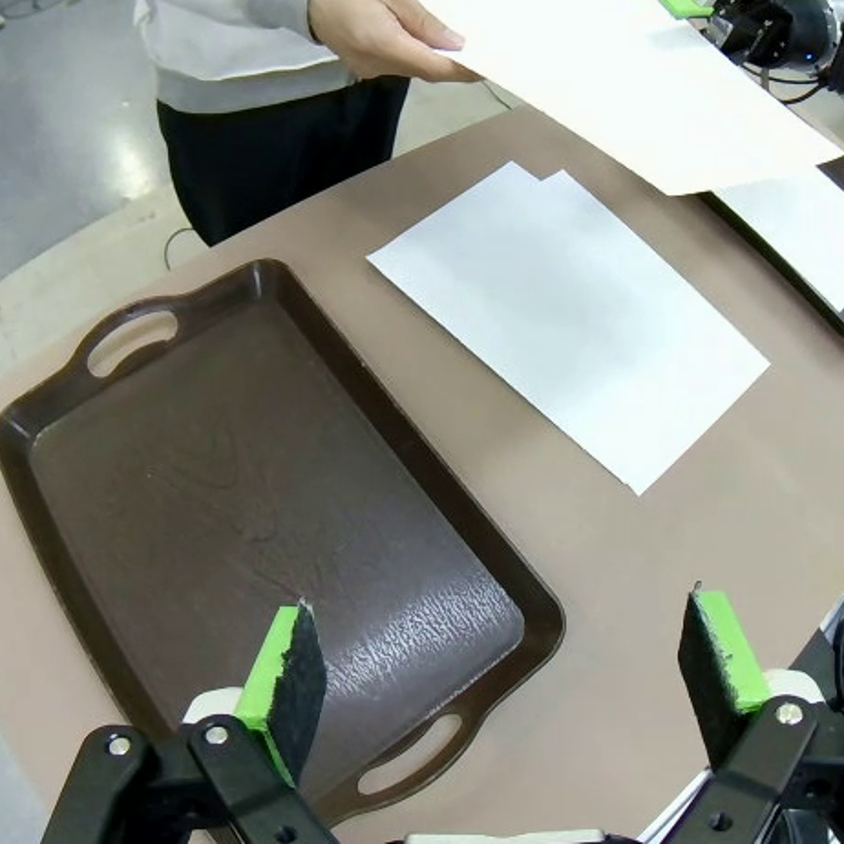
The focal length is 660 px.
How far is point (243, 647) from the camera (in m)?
0.412
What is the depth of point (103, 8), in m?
2.000
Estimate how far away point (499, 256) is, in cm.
60.2
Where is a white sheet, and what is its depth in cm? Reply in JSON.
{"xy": [822, 232], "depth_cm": 71.1}
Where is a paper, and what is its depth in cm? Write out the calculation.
Location: (527, 269)
Opposite edges: (452, 202), (706, 431)
Apparent span = √((706 − 452)² + (431 − 202)²) = 342 px
Physical span ≈ 32.2 cm
Distance from the camera = focal length × physical span / apparent span = 660 × 32.2 / 342 = 62.1 cm
